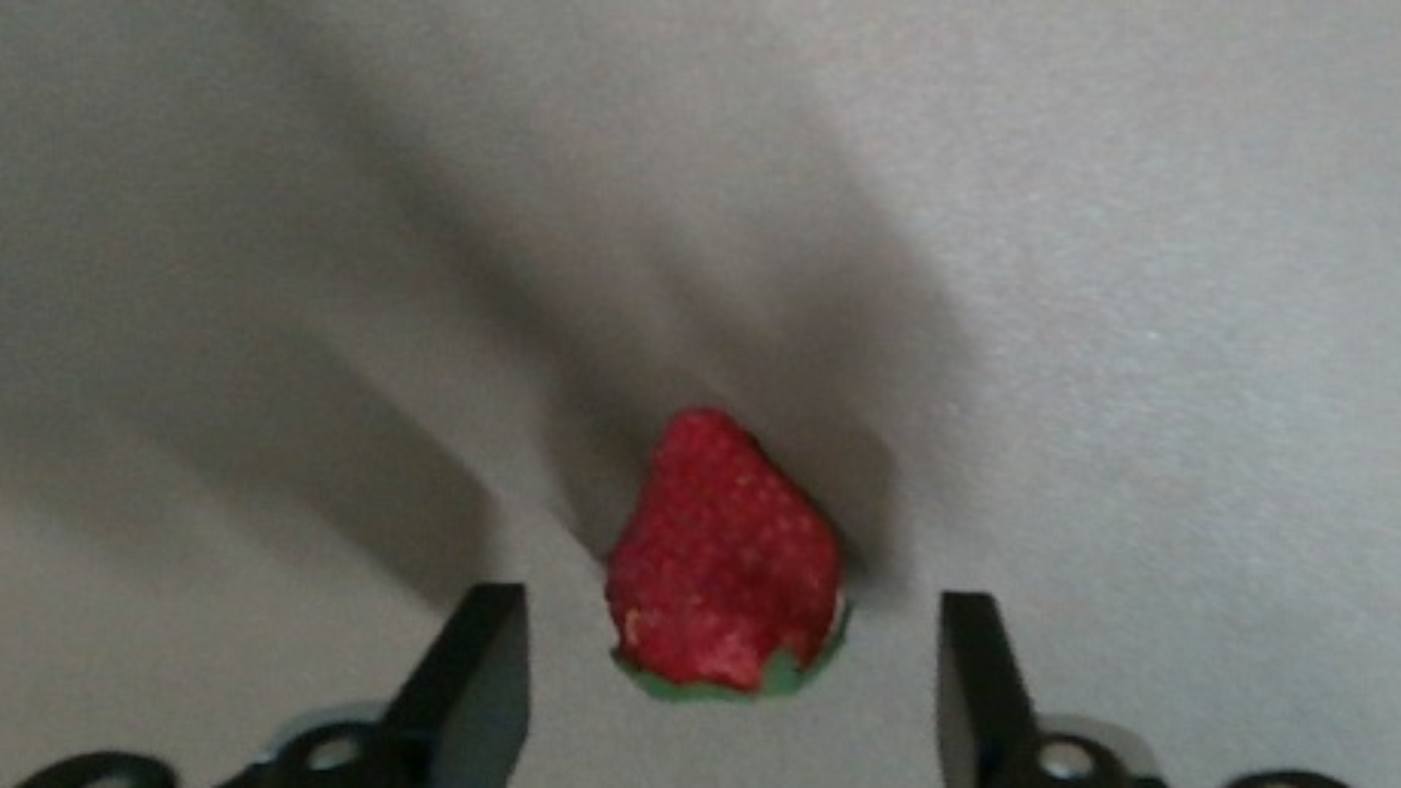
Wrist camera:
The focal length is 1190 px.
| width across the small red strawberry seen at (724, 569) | 29 millimetres |
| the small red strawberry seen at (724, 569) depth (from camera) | 147 millimetres |
